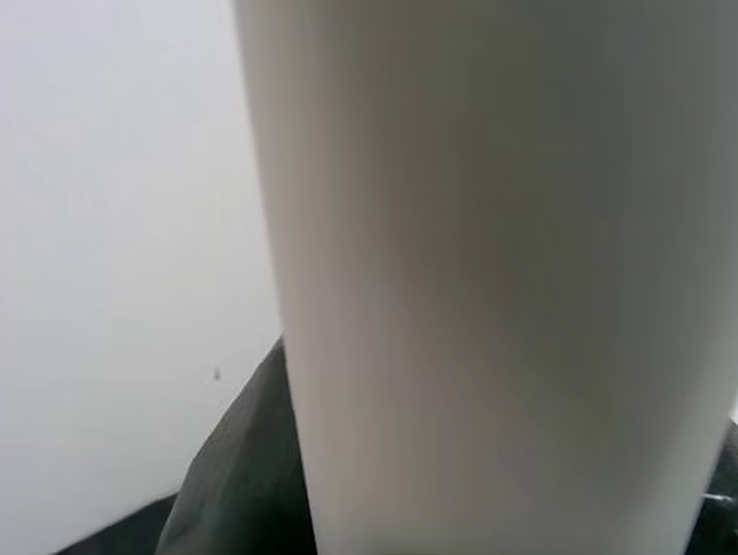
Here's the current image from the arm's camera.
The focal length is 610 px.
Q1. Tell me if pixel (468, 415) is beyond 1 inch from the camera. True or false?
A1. True.

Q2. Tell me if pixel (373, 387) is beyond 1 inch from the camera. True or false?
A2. True.

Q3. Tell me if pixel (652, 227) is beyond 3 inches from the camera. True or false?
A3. False.

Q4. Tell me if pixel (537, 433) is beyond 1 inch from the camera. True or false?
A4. True.

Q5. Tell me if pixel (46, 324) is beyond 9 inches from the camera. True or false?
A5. True.

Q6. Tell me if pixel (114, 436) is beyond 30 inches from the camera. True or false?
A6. False.

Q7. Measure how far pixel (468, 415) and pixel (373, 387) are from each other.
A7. Roughly 0.4 inches.

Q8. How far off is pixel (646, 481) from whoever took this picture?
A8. It's about 2.3 inches away.

